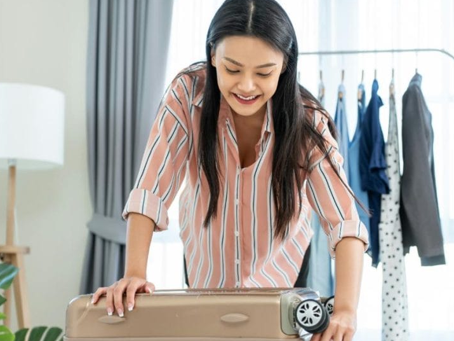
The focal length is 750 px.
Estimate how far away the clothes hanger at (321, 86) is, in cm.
324.0
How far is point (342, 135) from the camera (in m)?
3.17
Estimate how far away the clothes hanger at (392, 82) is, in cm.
320.7
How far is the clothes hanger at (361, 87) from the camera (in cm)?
318.9
